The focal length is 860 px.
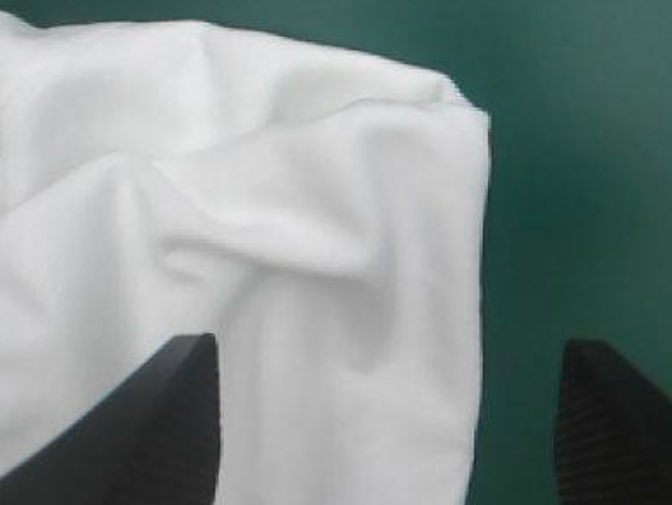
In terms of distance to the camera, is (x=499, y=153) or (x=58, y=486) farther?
(x=499, y=153)

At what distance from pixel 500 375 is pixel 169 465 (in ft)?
0.342

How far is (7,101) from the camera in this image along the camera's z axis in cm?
18.6

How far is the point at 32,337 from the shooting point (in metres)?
0.187

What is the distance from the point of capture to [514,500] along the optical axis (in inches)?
7.73

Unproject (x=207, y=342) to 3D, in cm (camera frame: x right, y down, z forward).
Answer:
(-1.7, 1.2, 11.8)

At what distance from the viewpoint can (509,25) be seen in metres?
0.172

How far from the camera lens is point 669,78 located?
0.558 feet

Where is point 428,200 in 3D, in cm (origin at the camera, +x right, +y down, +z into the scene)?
(1.9, -1.1, 18.0)

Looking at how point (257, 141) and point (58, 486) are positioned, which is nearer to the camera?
point (58, 486)

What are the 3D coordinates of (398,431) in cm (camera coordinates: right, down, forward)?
(1.4, 3.9, 19.4)

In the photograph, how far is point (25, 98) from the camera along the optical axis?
186 millimetres

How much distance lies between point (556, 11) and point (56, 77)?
106 millimetres

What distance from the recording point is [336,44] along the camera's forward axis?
178 millimetres

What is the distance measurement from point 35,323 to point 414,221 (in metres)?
0.082

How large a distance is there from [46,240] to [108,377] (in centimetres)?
3.4

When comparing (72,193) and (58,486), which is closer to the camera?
(58,486)

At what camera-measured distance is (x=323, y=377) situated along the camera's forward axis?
0.194 meters

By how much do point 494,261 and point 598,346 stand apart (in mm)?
69

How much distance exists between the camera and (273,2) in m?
0.178

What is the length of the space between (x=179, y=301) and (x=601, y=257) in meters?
0.090
